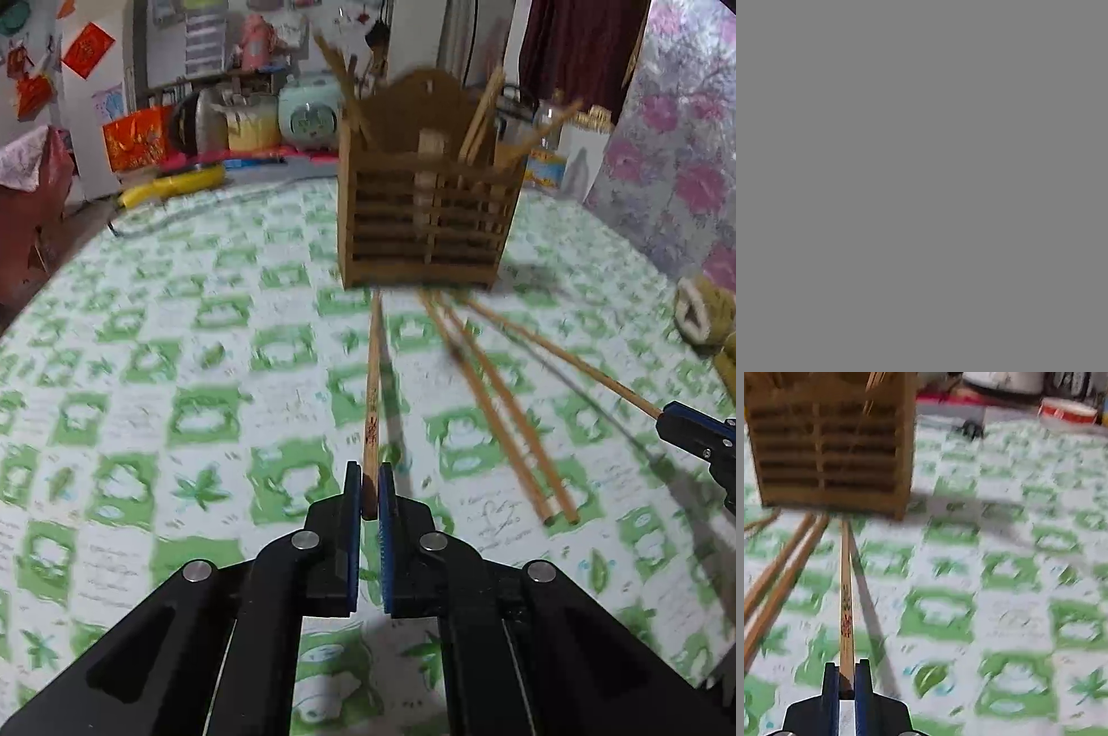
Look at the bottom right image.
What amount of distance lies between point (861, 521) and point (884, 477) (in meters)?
0.044

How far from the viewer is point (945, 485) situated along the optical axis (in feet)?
1.201

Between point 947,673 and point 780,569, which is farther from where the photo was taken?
point 780,569

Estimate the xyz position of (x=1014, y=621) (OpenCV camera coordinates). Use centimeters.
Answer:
(5.5, 4.0, 20.8)

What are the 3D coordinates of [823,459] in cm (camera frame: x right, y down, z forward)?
(-8.4, -8.2, 28.1)

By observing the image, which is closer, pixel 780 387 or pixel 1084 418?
pixel 780 387

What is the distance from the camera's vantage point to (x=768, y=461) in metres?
0.288

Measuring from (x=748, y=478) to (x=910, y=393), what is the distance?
229mm

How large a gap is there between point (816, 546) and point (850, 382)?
16.0cm

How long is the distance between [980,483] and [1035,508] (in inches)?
2.75

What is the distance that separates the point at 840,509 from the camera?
12.27 inches

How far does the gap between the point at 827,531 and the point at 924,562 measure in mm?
90

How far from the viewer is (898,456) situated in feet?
0.895

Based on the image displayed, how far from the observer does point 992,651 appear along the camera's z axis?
18.7 cm

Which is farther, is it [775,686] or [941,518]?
[941,518]

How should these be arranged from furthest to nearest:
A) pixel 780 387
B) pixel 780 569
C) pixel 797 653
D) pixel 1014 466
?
pixel 1014 466
pixel 780 387
pixel 780 569
pixel 797 653

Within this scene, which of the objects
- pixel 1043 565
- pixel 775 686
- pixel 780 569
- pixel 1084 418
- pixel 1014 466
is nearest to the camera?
pixel 775 686

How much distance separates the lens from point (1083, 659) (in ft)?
0.604

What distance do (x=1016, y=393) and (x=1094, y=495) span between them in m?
0.556

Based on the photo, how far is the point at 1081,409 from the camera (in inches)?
24.84

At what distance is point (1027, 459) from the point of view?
455 millimetres

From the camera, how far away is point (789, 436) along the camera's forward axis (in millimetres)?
272

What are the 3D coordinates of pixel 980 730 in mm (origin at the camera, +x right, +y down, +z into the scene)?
(29, 80, 147)
